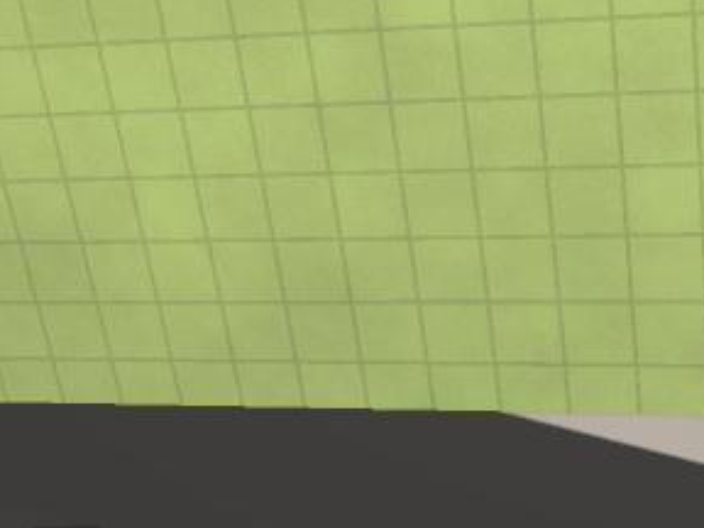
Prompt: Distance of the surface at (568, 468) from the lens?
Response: 42.6 in

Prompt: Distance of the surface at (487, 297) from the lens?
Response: 12.9 in

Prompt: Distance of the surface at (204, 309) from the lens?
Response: 13.9 in

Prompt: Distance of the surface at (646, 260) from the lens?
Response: 12.3 in

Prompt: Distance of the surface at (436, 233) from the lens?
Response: 12.8 in

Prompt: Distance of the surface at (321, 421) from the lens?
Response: 44.3 in

